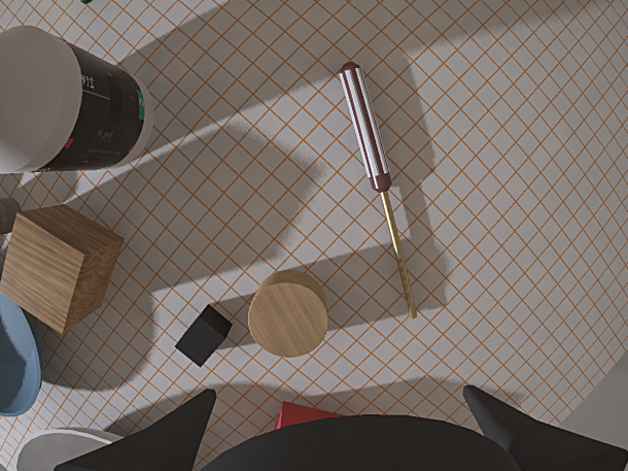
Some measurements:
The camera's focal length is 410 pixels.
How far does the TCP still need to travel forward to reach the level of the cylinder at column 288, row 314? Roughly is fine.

About 10 centimetres.

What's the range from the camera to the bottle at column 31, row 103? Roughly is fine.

About 11 centimetres.

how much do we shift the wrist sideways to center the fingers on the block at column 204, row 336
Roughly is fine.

Left by 7 centimetres.

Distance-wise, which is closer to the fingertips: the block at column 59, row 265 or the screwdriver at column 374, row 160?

The screwdriver.

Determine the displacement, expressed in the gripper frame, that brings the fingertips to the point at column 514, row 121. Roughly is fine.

Right by 12 centimetres, up by 10 centimetres, forward by 13 centimetres.

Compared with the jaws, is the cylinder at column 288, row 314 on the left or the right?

Left.

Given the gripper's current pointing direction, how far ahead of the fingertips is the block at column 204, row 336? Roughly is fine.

About 10 centimetres.

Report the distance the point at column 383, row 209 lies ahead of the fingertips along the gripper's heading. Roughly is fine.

About 13 centimetres.

